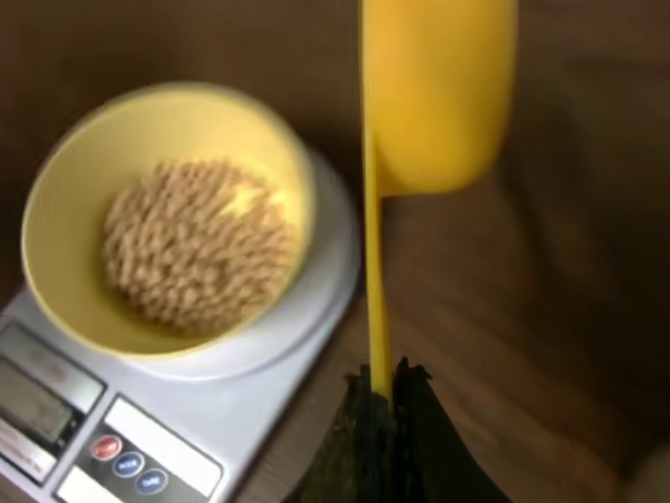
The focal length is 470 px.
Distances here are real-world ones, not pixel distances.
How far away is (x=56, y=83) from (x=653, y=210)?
396 mm

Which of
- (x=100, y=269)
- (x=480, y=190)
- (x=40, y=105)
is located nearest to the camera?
(x=100, y=269)

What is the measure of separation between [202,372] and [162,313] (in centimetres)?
3.4

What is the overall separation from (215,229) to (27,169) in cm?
15.8

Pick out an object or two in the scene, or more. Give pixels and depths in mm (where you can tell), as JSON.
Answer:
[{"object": "bowl", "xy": [65, 177], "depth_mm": 213}, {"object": "scoop", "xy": [436, 80]}]

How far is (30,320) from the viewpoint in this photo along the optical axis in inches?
9.95

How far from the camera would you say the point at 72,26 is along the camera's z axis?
341 millimetres

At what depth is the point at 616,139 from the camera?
282 millimetres

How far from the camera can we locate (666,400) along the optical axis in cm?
23.3

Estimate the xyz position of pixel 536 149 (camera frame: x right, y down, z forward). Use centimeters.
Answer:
(12.8, -6.5, 28.4)

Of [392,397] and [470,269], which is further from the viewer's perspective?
[470,269]

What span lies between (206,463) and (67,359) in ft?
0.294

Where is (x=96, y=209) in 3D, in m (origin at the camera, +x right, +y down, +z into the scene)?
(-0.111, -0.020, 0.227)

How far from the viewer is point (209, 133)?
22.7cm

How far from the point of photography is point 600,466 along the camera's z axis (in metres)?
0.226

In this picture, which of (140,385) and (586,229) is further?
(586,229)

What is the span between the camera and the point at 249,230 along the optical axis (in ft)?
0.772

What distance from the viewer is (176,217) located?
23.5cm
